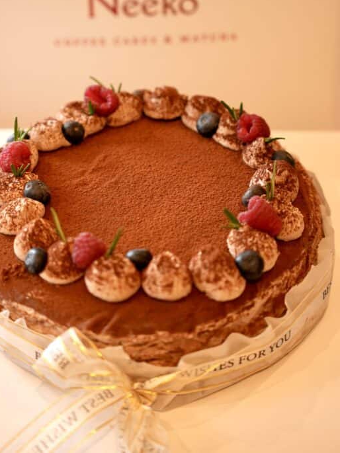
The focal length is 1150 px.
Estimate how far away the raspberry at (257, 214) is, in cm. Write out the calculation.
Opposite edges: (240, 212), (280, 232)
Real size ≈ 2.5 cm
Size in the image = √((280 − 240)² + (232 − 212)²) = 45 px
Distance from the camera = focal length × real size ÷ size in the image = 1150 × 2.5 ÷ 45 = 63.9 cm
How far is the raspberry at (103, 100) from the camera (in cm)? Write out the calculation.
Opposite edges: (84, 100), (119, 100)
Real size ≈ 2.2 cm
Size in the image = 119 − 84 = 35 px
Distance from the camera = focal length × real size ÷ size in the image = 1150 × 2.2 ÷ 35 = 72.3 cm
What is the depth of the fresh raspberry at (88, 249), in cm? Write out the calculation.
Opposite edges: (73, 264), (102, 240)
Real size ≈ 2.1 cm
Size in the image = √((102 − 73)² + (264 − 240)²) = 38 px
Distance from the camera = focal length × real size ÷ size in the image = 1150 × 2.1 ÷ 38 = 63.6 cm
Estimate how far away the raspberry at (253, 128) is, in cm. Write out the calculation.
Opposite edges: (236, 129), (270, 129)
Real size ≈ 2.1 cm
Size in the image = 270 − 236 = 34 px
Distance from the camera = focal length × real size ÷ size in the image = 1150 × 2.1 ÷ 34 = 71.0 cm
